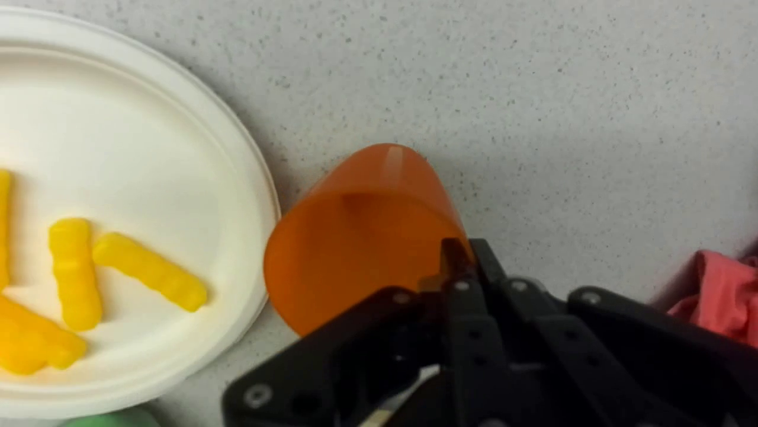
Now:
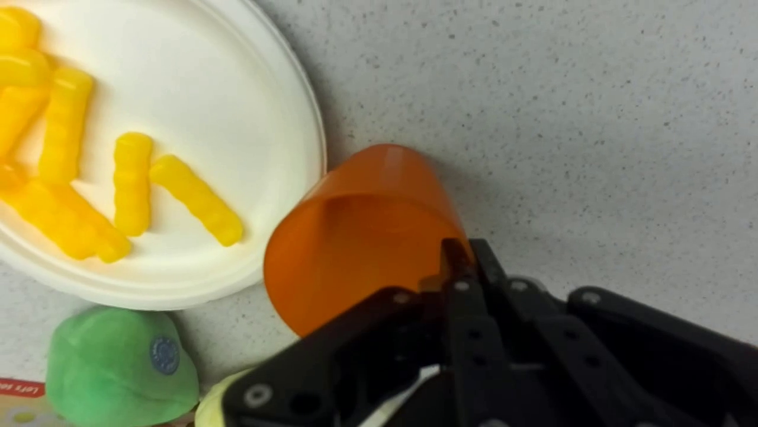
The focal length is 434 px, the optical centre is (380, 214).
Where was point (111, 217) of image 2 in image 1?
[58, 316]
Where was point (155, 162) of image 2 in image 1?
[97, 243]
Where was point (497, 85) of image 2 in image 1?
[403, 75]
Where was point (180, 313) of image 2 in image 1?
[157, 403]
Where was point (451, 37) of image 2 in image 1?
[348, 42]
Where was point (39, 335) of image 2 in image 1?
out of view
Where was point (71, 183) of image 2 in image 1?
[4, 292]
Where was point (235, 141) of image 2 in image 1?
[171, 197]
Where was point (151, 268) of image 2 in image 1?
[116, 361]
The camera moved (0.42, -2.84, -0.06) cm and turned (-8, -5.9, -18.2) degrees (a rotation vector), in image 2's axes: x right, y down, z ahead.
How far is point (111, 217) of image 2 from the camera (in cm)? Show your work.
Match in image 1: (58, 316)
Lens distortion: small
Corrected for the turn = (58, 316) rotated by (8, 5.9, 18.2) degrees = (119, 160)
Parallax in y = 160 − 217 = -57 px
Pixels from centre = 160 − 214 = -54 px
Depth = (focal length × move down − pixels from centre × move ahead) ÷ parallax = (434 × (-2.84) − (-54) × (-0.06)) ÷ (-57) = (-1232.56 − 3.24) ÷ (-57) = -1235.8 ÷ (-57) = 21.7 cm
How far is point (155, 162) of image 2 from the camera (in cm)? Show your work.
Match in image 1: (97, 243)
Lens distortion: small
Corrected for the turn = (97, 243) rotated by (8, 5.9, 18.2) degrees = (167, 104)
Parallax in y = 104 − 162 = -58 px
Pixels from centre = 104 − 214 = -110 px
Depth = (focal length × move down − pixels from centre × move ahead) ÷ parallax = (434 × (-2.84) − (-110) × (-0.06)) ÷ (-58) = (-1232.56 − 6.6) ÷ (-58) = -1239.16 ÷ (-58) = 21.4 cm
